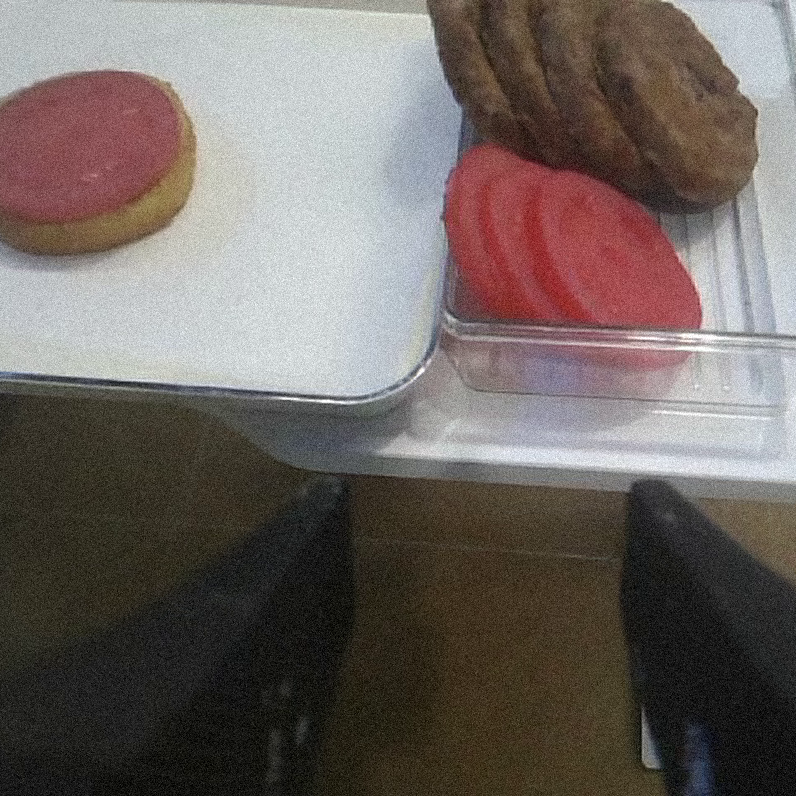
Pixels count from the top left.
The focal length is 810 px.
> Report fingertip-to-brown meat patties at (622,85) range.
Roughly 227 millimetres
